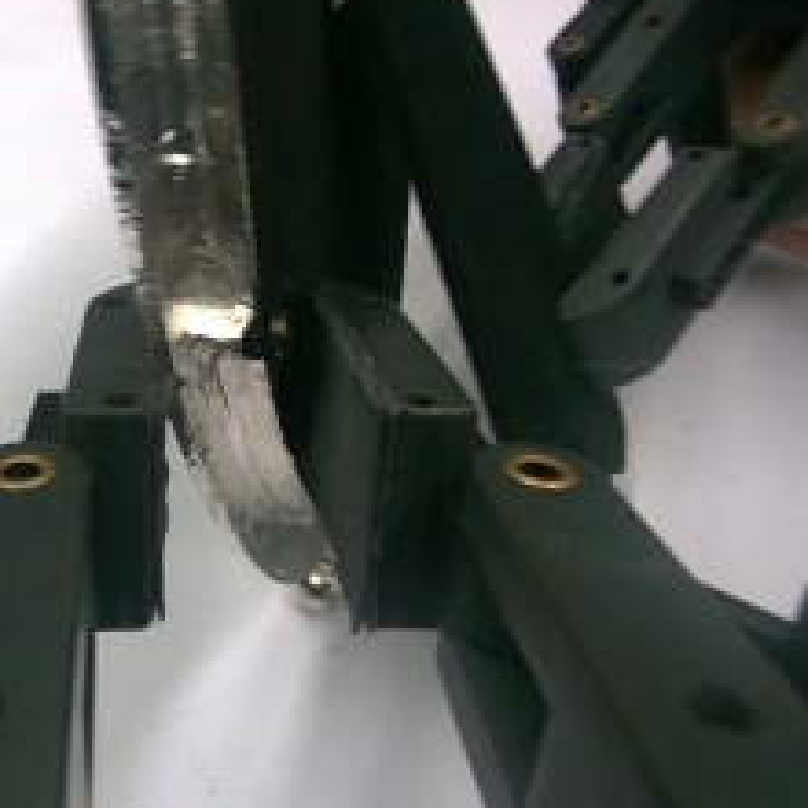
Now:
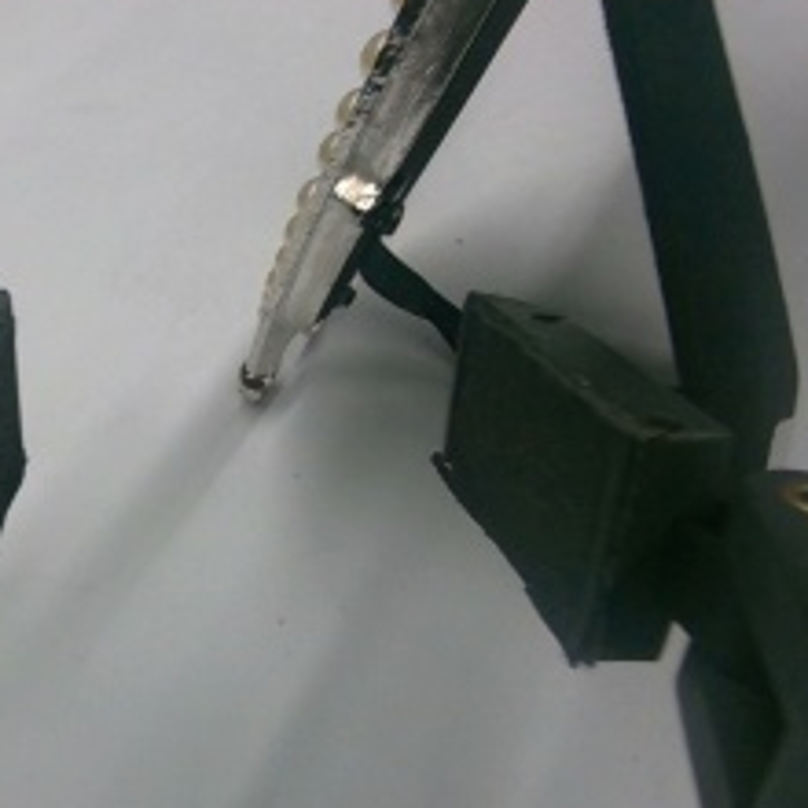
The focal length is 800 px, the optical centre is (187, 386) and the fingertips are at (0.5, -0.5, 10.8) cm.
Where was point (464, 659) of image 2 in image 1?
out of view
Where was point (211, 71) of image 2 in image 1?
[53, 145]
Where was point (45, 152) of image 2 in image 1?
out of view
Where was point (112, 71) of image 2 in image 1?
out of view
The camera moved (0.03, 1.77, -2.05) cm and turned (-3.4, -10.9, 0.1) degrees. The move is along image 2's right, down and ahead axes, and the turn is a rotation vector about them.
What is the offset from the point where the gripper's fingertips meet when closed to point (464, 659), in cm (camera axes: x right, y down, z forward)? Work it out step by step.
In image 1: out of view, so can't triangulate
Estimated depth ≈ 15.4 cm
Right of the camera = (x - centre x) × depth / focal length = (464 - 187) × 15.4 / 800 = 5.3 cm
Down from the camera = (y - centre y) × depth / focal length = (659 - 386) × 15.4 / 800 = 5.3 cm
Offset = (right, down, depth) - fingertips = (5.3, 5.3, 15.4) - (0.5, -0.5, 10.8) = (4.8, 5.8, 4.6) cm
Would closing now pinch that exact spot? no
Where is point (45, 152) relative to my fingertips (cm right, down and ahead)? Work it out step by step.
In image 1: out of view, so can't triangulate
Estimated depth ≈ 28.4 cm
Right of the camera = (x - centre x) × depth / focal length = (45 - 187) × 28.4 / 800 = -5.0 cm
Down from the camera = (y - centre y) × depth / focal length = (152 - 386) × 28.4 / 800 = -8.3 cm
Offset = (right, down, depth) - fingertips = (-5.0, -8.3, 28.4) - (0.5, -0.5, 10.8) = (-5.5, -7.8, 17.6) cm
Would closing now pinch that exact spot? no
